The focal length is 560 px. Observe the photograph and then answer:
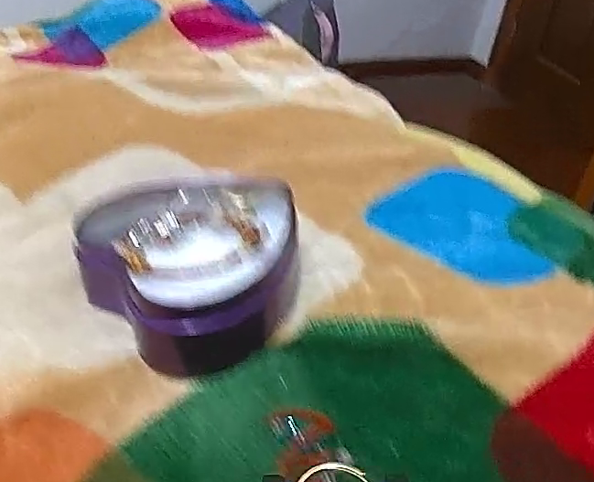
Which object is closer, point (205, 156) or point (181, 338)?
point (181, 338)

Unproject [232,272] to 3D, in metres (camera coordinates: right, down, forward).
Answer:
(-0.024, 0.011, 0.211)

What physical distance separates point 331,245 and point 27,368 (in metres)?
0.153

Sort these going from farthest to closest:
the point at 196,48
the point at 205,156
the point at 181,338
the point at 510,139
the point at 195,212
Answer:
the point at 510,139 → the point at 196,48 → the point at 205,156 → the point at 195,212 → the point at 181,338

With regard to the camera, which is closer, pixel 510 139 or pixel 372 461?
pixel 372 461

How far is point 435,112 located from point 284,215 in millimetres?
1793

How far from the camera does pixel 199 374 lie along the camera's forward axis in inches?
8.15

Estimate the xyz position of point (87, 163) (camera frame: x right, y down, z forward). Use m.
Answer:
(-0.121, -0.049, 0.311)

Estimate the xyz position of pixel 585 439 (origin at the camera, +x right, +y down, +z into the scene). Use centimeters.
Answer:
(11.1, 7.3, 18.6)

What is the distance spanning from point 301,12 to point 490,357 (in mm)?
1420

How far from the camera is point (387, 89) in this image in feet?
6.565

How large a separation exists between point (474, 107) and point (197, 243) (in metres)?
1.967

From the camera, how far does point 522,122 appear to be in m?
1.977

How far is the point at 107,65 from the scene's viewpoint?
0.680 metres

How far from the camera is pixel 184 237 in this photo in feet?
0.818

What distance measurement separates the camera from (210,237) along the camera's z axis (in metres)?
0.250

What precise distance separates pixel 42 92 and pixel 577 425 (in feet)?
1.199

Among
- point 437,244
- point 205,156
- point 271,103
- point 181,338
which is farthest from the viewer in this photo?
point 271,103

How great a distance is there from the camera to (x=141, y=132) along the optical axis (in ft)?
1.104

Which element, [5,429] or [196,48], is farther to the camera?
[196,48]

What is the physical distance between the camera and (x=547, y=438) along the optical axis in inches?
7.33

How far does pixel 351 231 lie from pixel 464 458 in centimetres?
13.8

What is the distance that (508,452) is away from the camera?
0.182 m
